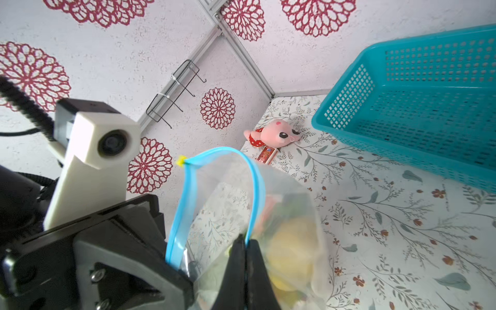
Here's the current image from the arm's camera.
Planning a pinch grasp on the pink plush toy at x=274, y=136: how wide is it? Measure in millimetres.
That'd be about 80 mm.
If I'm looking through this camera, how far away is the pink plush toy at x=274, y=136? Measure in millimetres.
557 mm, roughly.
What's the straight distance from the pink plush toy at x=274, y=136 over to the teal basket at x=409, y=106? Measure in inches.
Estimated: 13.2 in.
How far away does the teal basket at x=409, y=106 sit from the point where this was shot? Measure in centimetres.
Roughly 41.3 cm from the viewpoint.
